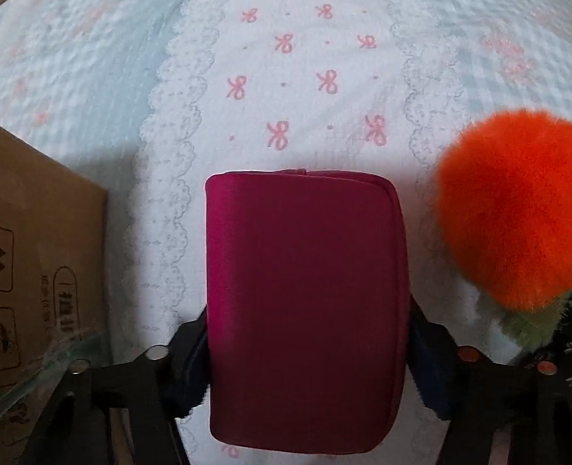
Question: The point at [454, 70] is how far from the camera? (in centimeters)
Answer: 12.9

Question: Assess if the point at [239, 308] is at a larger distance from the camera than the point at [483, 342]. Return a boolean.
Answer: False

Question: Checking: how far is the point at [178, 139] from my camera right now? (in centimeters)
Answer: 13.5

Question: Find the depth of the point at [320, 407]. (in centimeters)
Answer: 7.8

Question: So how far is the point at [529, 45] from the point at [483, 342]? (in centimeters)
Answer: 22.5

